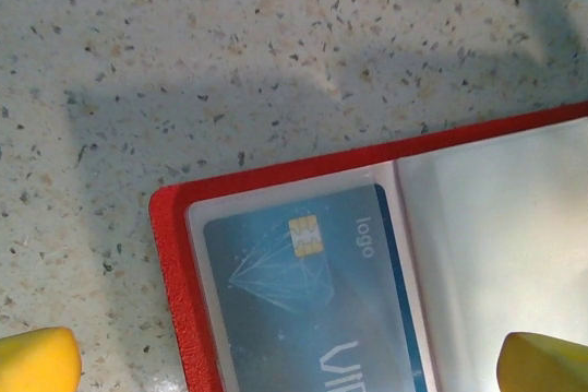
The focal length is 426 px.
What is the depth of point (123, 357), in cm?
12.9
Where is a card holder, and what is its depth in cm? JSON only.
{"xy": [167, 264], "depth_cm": 12.4}
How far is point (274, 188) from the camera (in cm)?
12.5
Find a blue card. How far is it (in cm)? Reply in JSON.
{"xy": [304, 330], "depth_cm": 12.3}
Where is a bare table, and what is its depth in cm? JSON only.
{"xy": [149, 68], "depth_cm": 12.9}
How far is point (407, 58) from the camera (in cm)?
13.6
